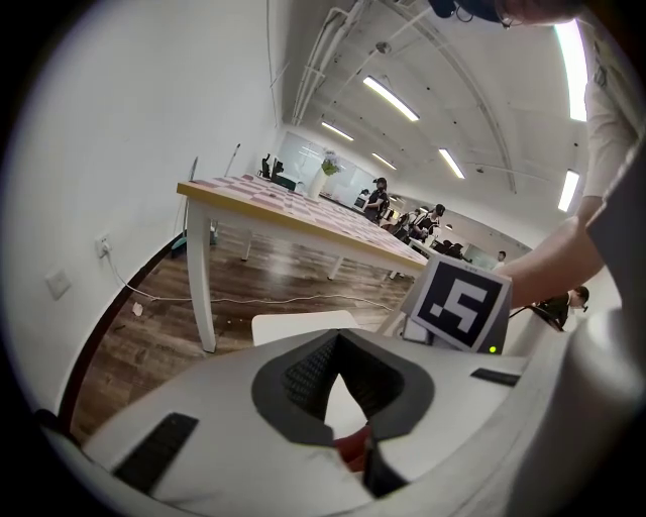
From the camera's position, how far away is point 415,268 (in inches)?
21.01

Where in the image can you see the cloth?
(353, 447)

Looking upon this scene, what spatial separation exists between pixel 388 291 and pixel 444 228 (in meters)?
4.257

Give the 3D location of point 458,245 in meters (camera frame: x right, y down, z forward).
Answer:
(3.214, -0.261, 3.160)

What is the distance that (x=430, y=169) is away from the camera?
4.063 m

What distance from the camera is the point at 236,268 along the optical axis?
3.735 feet

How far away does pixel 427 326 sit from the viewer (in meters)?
0.112

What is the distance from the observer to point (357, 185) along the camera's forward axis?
4.624m

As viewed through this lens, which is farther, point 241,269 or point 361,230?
point 241,269

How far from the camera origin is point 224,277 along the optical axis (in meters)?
1.004

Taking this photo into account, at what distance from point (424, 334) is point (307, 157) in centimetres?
515.3

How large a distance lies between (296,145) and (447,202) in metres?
4.847

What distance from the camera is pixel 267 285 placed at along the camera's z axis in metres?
1.133

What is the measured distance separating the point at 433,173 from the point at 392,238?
5.078 meters

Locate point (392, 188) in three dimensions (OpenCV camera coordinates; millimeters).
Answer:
(2233, -2471, 5047)

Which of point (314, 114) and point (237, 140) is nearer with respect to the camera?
point (237, 140)

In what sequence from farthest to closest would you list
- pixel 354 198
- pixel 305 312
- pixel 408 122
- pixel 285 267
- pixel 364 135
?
pixel 364 135 > pixel 408 122 > pixel 354 198 > pixel 285 267 > pixel 305 312

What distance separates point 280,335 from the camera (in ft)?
1.333
